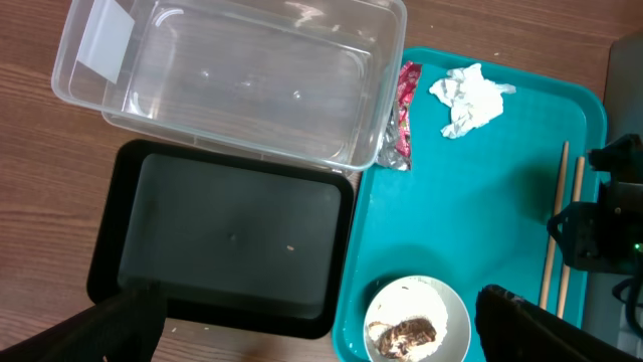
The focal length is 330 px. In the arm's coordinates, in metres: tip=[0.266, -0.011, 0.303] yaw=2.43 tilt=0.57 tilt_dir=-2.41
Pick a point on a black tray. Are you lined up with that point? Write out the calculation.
Black tray: at (226, 225)
Where the gripper would land: (300, 235)
Gap right in the image ≈ -0.090 m
Gap up in the image ≈ 0.011 m
Image right, in the arm's axes = (cos(yaw), sin(yaw)) = (cos(2.43), sin(2.43)) = (-0.757, 0.653)
Image up, in the arm's axes = (-sin(yaw), cos(yaw)) = (-0.653, -0.757)
Move = gap right × image right + gap up × image up = -0.090 × (-0.757, 0.653) + 0.011 × (-0.653, -0.757) = (0.061, -0.067) m
New position = tip + move = (0.266, -0.011) + (0.061, -0.067) = (0.327, -0.078) m
Length of the move = √(0.061² + (-0.067)²) = 0.091 m
Lined up (within 0.02 m)? 0.091 ≥ 0.02, so no
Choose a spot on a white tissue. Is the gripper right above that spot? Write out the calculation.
White tissue: at (467, 92)
Where the gripper would land: (300, 235)
Gap right in the image ≈ 0.202 m
Gap up in the image ≈ 0.177 m
Image right, in the arm's axes = (cos(yaw), sin(yaw)) = (cos(2.43), sin(2.43)) = (-0.757, 0.653)
Image up, in the arm's axes = (-sin(yaw), cos(yaw)) = (-0.653, -0.757)
Move = gap right × image right + gap up × image up = 0.202 × (-0.757, 0.653) + 0.177 × (-0.653, -0.757) = (-0.268, -0.002) m
New position = tip + move = (0.266, -0.011) + (-0.268, -0.002) = (-0.002, -0.013) m
Length of the move = √((-0.268)² + (-0.002)²) = 0.268 m
Lined up (within 0.02 m)? 0.268 ≥ 0.02, so no
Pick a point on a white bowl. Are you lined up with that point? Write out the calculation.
White bowl: at (409, 286)
Where the gripper would land: (300, 235)
Gap right in the image ≈ 0.132 m
Gap up in the image ≈ -0.059 m
Image right, in the arm's axes = (cos(yaw), sin(yaw)) = (cos(2.43), sin(2.43)) = (-0.757, 0.653)
Image up, in the arm's axes = (-sin(yaw), cos(yaw)) = (-0.653, -0.757)
Move = gap right × image right + gap up × image up = 0.132 × (-0.757, 0.653) + (-0.059) × (-0.653, -0.757) = (-0.061, 0.131) m
New position = tip + move = (0.266, -0.011) + (-0.061, 0.131) = (0.205, 0.120) m
Length of the move = √((-0.061)² + 0.131²) = 0.145 m
Lined up (within 0.02 m)? 0.145 ≥ 0.02, so no
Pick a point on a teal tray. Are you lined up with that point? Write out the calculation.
Teal tray: at (452, 216)
Where the gripper would land: (300, 235)
Gap right in the image ≈ 0.194 m
Gap up in the image ≈ 0.025 m
Image right, in the arm's axes = (cos(yaw), sin(yaw)) = (cos(2.43), sin(2.43)) = (-0.757, 0.653)
Image up, in the arm's axes = (-sin(yaw), cos(yaw)) = (-0.653, -0.757)
Move = gap right × image right + gap up × image up = 0.194 × (-0.757, 0.653) + 0.025 × (-0.653, -0.757) = (-0.163, 0.108) m
New position = tip + move = (0.266, -0.011) + (-0.163, 0.108) = (0.103, 0.097) m
Length of the move = √((-0.163)² + 0.108²) = 0.196 m
Lined up (within 0.02 m)? 0.196 ≥ 0.02, so no
